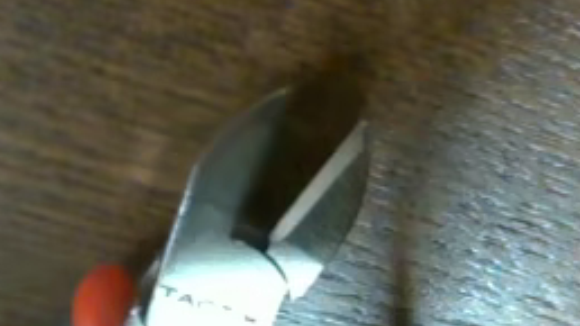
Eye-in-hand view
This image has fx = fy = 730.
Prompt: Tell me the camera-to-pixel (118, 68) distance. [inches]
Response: 2.8 inches

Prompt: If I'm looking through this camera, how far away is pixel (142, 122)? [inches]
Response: 2.9 inches

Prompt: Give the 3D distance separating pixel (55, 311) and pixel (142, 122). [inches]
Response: 1.1 inches

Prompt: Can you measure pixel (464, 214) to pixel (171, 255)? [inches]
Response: 1.3 inches

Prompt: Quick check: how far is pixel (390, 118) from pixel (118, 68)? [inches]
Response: 1.1 inches

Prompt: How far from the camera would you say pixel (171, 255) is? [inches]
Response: 3.0 inches

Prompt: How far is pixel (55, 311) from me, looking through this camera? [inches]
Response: 3.4 inches

